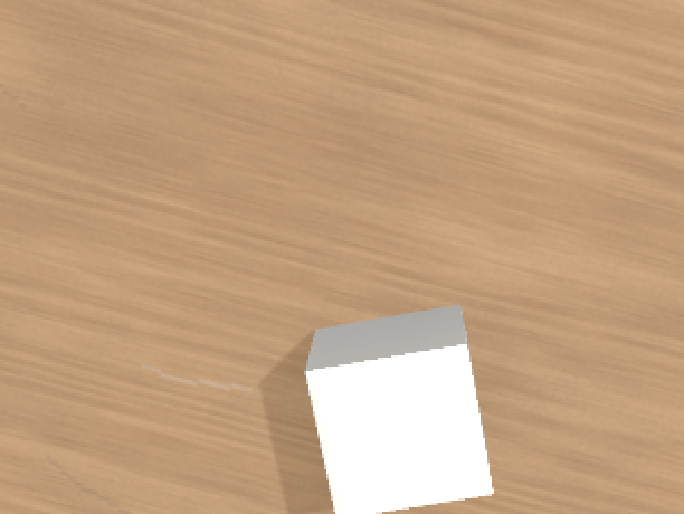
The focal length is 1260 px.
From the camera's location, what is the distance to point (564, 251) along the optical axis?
20.1cm

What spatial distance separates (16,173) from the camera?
7.96 inches

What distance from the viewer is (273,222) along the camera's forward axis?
0.20m

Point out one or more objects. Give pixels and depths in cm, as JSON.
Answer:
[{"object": "block", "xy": [399, 412], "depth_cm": 18.3}]

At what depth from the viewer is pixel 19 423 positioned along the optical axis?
0.697 feet

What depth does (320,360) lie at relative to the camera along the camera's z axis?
0.19 meters

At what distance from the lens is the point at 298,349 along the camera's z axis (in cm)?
20.7

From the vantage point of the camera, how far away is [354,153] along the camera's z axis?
0.652 feet
